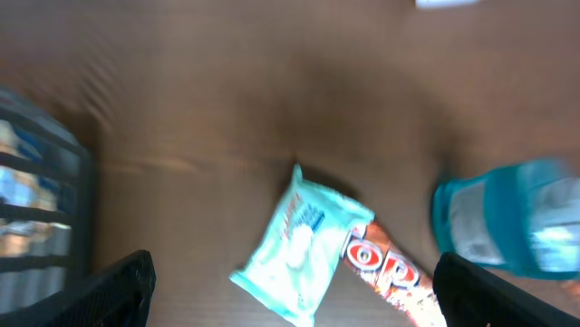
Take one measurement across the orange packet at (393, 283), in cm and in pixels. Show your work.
True size: about 4.0 cm
Opposite edges: (382, 296), (411, 263)
Size in pixels = sqrt((411 - 382)^2 + (296 - 263)^2) = 44 px
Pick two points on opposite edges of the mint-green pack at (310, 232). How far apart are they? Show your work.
True size: about 12.4 cm
Opposite edges: (267, 307), (336, 190)
Size in pixels = sqrt((336 - 267)^2 + (307 - 190)^2) = 136 px
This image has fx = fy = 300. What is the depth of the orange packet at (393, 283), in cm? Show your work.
Distance from the camera = focal length * true size / size in pixels = 300 * 4.0 / 44 = 27.3 cm
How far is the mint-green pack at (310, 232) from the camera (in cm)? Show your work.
Distance from the camera = focal length * true size / size in pixels = 300 * 12.4 / 136 = 27.4 cm
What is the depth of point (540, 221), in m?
0.15
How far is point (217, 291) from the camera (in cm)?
28.3
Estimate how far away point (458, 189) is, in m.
0.25
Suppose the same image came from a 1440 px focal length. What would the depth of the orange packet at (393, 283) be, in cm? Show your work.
Distance from the camera = focal length * true size / size in pixels = 1440 * 4.0 / 44 = 130.9 cm
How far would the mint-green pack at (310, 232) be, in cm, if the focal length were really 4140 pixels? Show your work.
Distance from the camera = focal length * true size / size in pixels = 4140 * 12.4 / 136 = 377.5 cm
